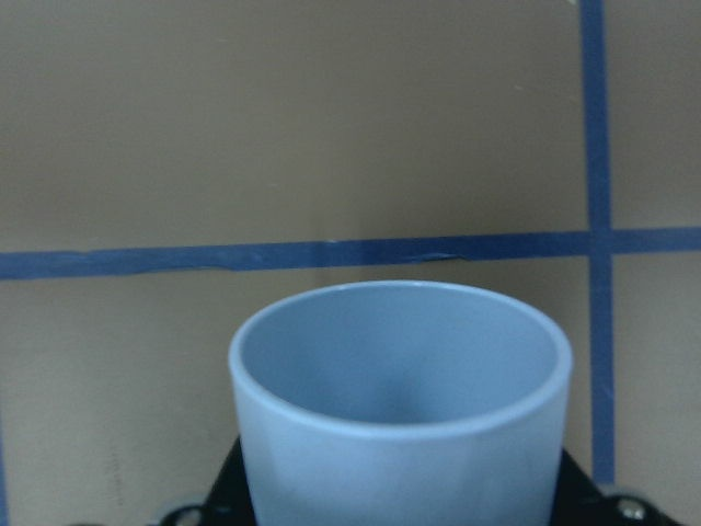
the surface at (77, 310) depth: 184 mm
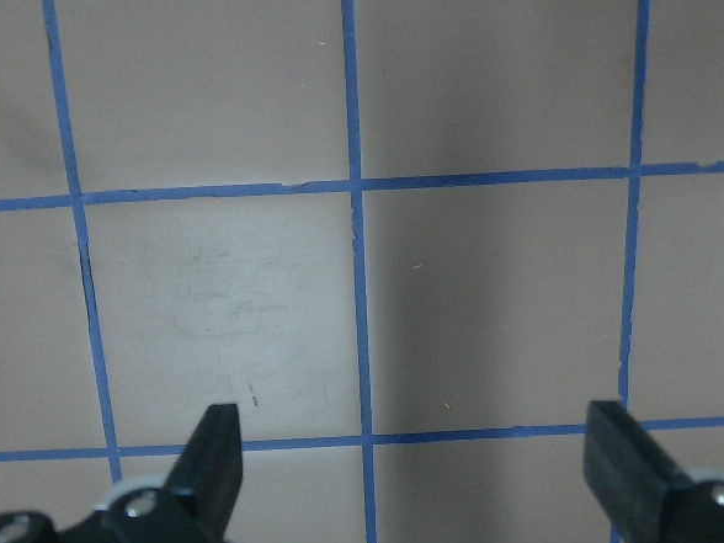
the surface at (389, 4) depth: 462 mm
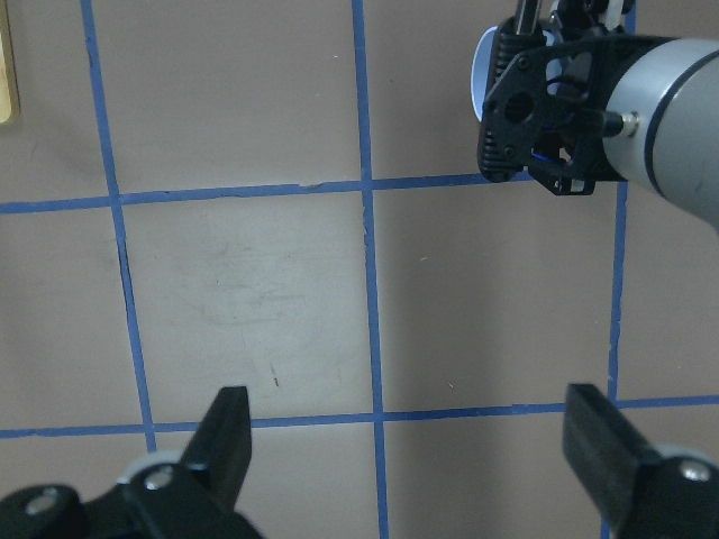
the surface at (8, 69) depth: 467 mm
